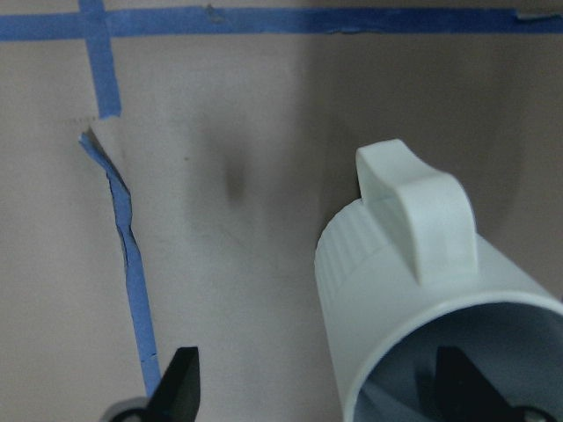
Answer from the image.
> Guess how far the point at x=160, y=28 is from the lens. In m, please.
0.159
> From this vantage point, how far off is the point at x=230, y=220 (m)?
0.193
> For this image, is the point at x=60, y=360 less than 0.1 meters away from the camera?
No
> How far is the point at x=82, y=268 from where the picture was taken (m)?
0.198
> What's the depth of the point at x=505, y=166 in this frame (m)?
0.192
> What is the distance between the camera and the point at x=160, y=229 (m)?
0.193
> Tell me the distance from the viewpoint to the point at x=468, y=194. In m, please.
0.197
